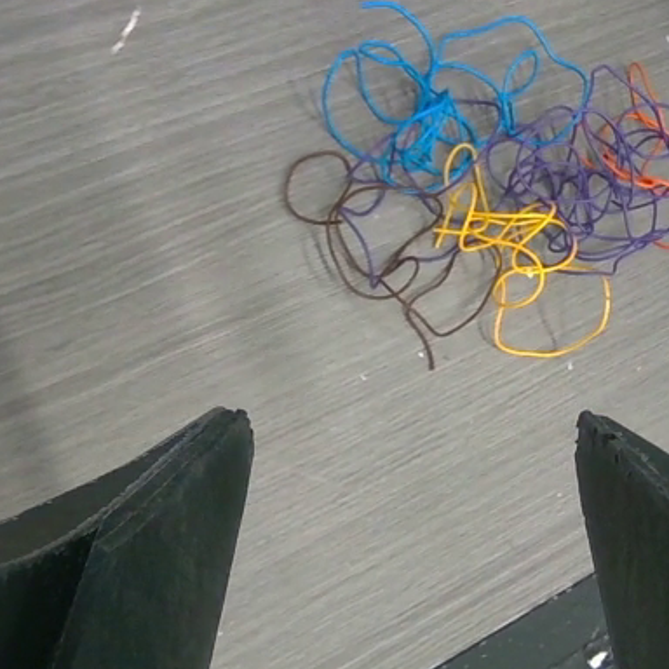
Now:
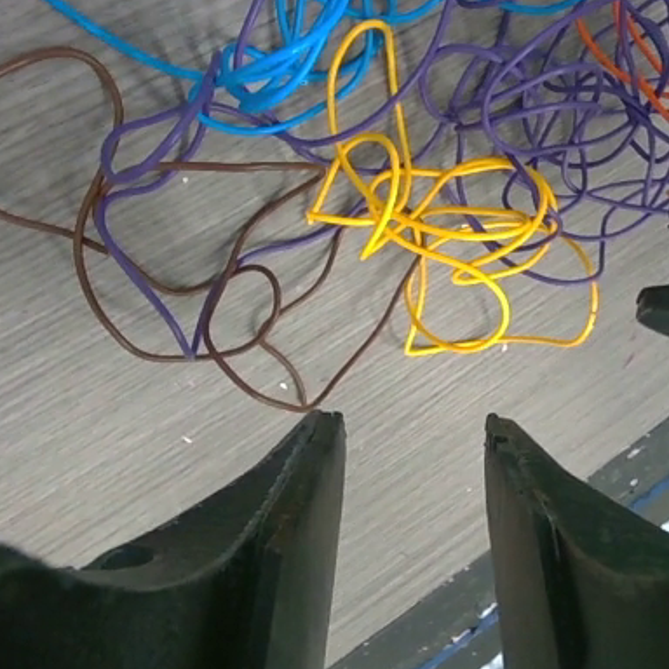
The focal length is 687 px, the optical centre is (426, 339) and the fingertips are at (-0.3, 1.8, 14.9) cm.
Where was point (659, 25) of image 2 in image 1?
[612, 141]
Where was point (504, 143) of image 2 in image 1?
[536, 196]
